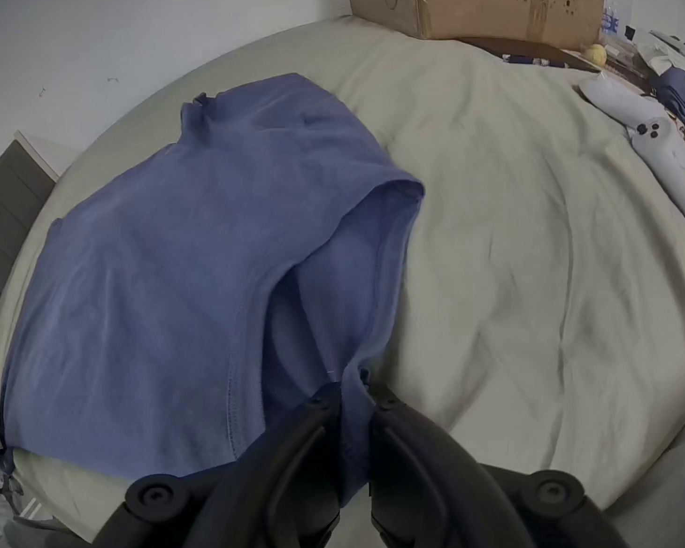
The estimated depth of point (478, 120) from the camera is 186 millimeters.
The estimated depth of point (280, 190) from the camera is 176 millimeters.
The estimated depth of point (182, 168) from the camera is 221 millimeters.
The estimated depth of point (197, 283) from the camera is 164 millimeters.
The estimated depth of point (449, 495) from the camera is 43 millimeters.
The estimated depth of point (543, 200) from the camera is 138 millimeters.
